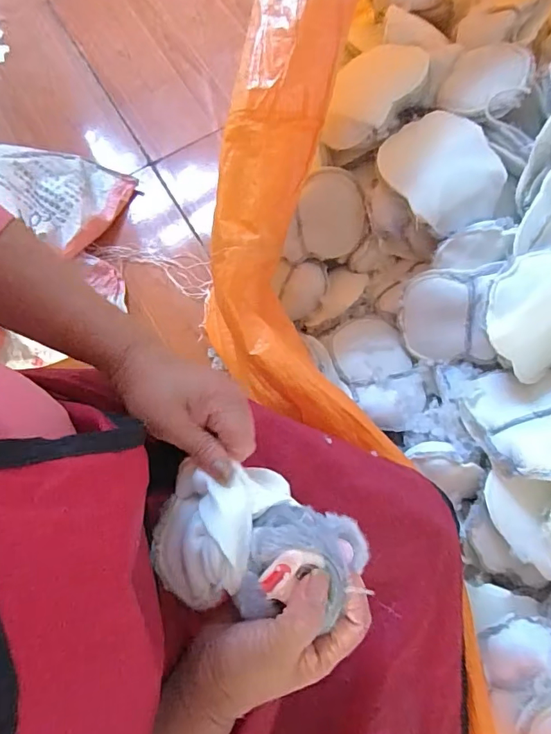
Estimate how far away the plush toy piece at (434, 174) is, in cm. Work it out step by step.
Endpoints: (411, 122), (473, 223)
Physical size ≈ 17.3 cm
Apparent size = √((473 - 411)² + (223 - 122)²) = 119 px
Focal length ≈ 460 px
Depth = focal length × physical size / apparent size = 460 × 17.3 / 119 = 66.9 cm
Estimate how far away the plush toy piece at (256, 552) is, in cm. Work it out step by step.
Endpoints: (155, 526), (366, 567)
Physical size ≈ 14.9 cm
Apparent size = √((366 - 155)² + (567 - 526)²) = 215 px
Depth = focal length × physical size / apparent size = 460 × 14.9 / 215 = 31.9 cm
